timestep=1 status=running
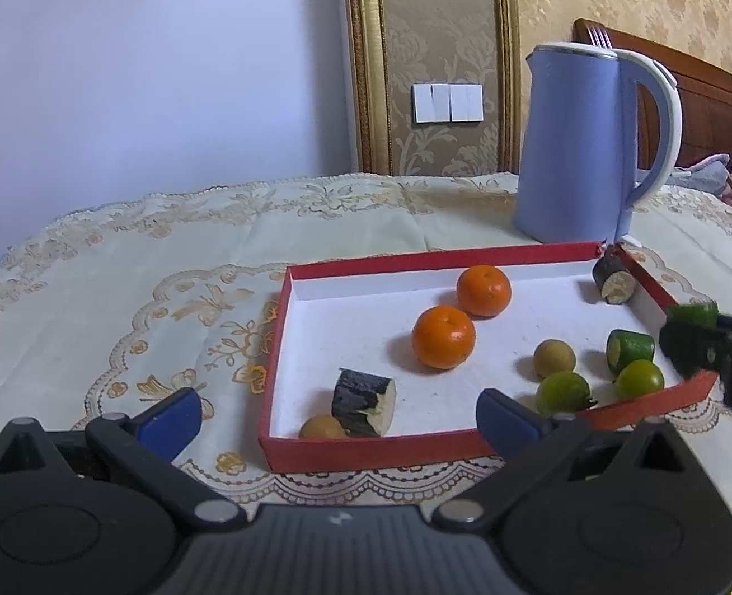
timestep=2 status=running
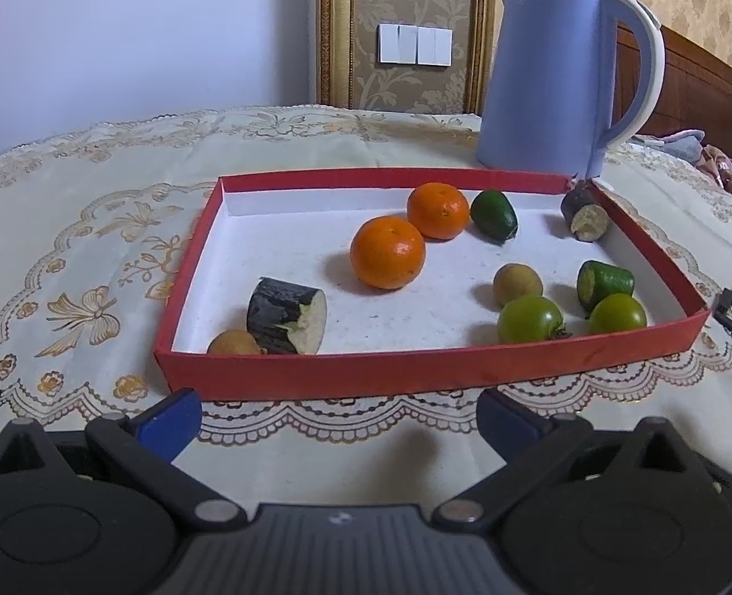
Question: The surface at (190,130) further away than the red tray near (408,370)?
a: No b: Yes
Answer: b

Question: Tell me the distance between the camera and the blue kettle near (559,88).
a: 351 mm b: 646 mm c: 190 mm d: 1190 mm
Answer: a

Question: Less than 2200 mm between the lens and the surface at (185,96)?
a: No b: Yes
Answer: b

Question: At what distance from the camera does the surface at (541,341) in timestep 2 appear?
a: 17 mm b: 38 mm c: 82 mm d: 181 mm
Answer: d

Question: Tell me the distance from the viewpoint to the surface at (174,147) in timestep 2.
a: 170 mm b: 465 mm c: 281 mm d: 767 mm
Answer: b

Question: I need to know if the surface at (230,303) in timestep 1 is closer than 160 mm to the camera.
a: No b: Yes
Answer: a

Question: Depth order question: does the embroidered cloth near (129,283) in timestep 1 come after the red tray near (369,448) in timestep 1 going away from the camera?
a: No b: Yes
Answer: b

